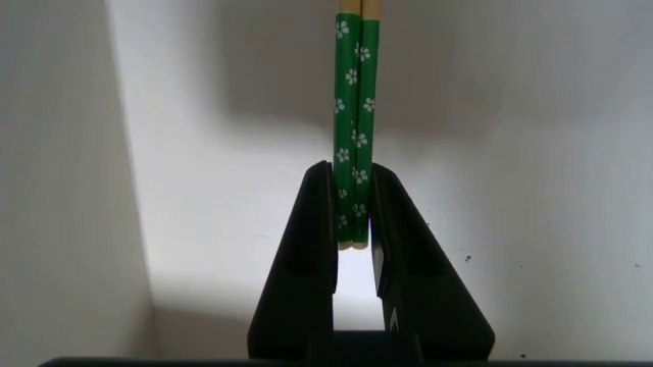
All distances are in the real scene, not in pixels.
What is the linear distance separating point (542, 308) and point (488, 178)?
0.081 metres

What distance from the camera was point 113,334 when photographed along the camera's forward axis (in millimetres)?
163

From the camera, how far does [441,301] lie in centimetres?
7.6

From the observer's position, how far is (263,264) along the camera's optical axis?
18.1 cm

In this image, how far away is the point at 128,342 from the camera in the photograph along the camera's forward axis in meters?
0.176

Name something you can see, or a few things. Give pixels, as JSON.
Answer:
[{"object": "chopsticks", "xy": [353, 112]}]

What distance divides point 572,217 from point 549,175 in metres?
0.024

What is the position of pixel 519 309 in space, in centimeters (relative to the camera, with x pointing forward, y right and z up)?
(17.4, 10.2, -6.7)

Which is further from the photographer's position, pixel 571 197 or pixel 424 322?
pixel 571 197

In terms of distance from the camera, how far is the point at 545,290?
16.7 cm

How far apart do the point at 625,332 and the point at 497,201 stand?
104mm

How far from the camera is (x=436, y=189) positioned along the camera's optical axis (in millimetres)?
151

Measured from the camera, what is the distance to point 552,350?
0.603 feet

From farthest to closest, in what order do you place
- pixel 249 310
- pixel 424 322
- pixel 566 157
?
pixel 249 310, pixel 566 157, pixel 424 322

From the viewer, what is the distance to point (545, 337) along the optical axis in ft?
0.593

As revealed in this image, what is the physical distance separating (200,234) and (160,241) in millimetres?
23

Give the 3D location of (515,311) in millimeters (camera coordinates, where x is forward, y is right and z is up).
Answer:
(175, 100, -68)

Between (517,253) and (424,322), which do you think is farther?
(517,253)
